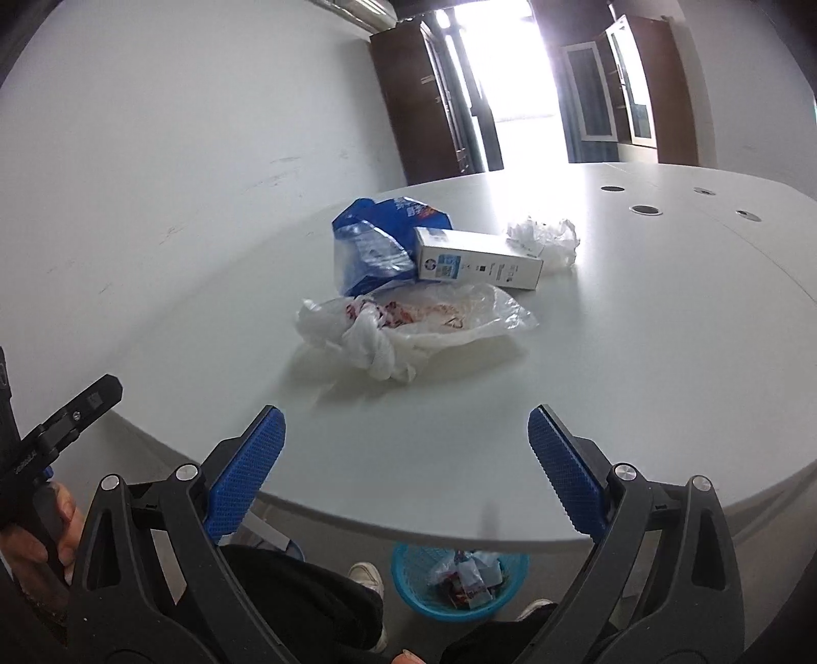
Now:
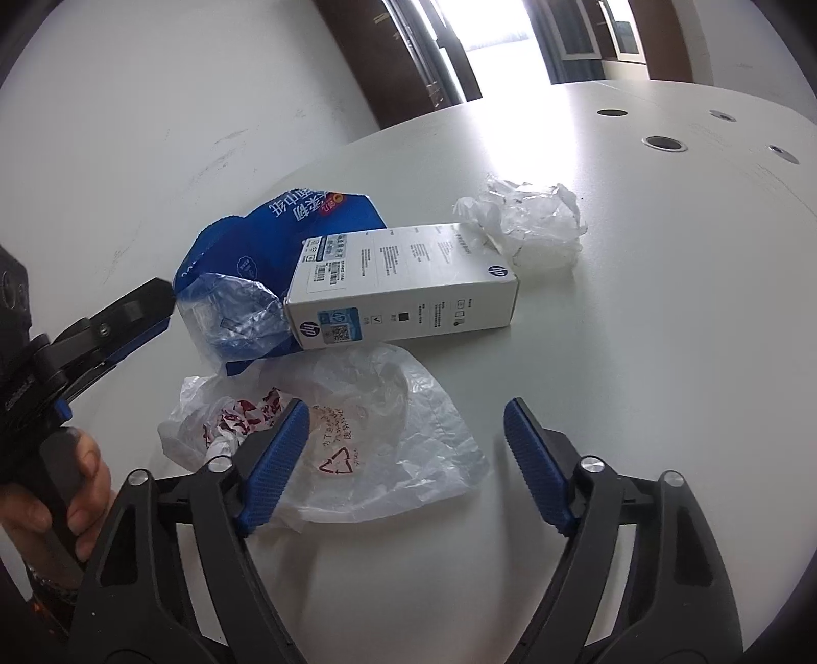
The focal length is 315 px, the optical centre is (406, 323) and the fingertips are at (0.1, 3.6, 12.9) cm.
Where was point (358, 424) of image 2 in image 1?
[463, 308]
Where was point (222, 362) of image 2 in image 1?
[365, 275]
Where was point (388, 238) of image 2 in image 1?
[467, 234]
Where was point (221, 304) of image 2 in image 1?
[370, 242]
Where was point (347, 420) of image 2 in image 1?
[455, 308]
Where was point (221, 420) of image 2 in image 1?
[362, 304]
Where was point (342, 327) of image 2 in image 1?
[449, 267]
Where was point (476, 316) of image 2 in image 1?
[518, 278]
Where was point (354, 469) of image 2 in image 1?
[464, 325]
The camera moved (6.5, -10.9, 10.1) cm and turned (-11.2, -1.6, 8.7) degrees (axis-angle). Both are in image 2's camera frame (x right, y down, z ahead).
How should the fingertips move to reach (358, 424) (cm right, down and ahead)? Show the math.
In image 1: (463, 308)
Lens distortion: small
With the camera's turn undone = (463, 308) rotated by (11.2, 1.6, -8.7) degrees = (466, 235)
Parallax in y = 235 - 424 = -189 px
Pixels from centre = 235 - 323 = -88 px
Depth = (focal length * move down - pixels from centre * move ahead) / parallax = (315 * (-10.9) - (-88) * 10.1) / (-189) = (-3433.5 - (-888.8)) / (-189) = -2544.7 / (-189) = 13.5 cm
Right of the camera: about -2.1 cm
Down from the camera: about 4.5 cm
Offset = (right, down, depth) - fingertips = (-2.1, 4.5, 13.5) - (0.1, 3.6, 12.9) = (-2.2, 0.9, 0.6) cm
Between the fingers? maybe
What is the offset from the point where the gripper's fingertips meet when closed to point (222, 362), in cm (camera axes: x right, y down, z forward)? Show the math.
In image 1: (365, 275)
Lens distortion: noticeable, but triangulation still works here
With the camera's turn undone = (365, 275) rotated by (11.2, 1.6, -8.7) degrees = (360, 216)
Parallax in y = 216 - 362 = -146 px
Pixels from centre = 216 - 323 = -107 px
Depth = (focal length * move down - pixels from centre * move ahead) / parallax = (315 * (-10.9) - (-107) * 10.1) / (-146) = (-3433.5 - (-1080.7)) / (-146) = -2352.8 / (-146) = 16.1 cm
Right of the camera: about -10.8 cm
Down from the camera: about 2.3 cm
Offset = (right, down, depth) - fingertips = (-10.8, 2.3, 16.1) - (0.1, 3.6, 12.9) = (-10.9, -1.3, 3.2) cm
Between the fingers? no
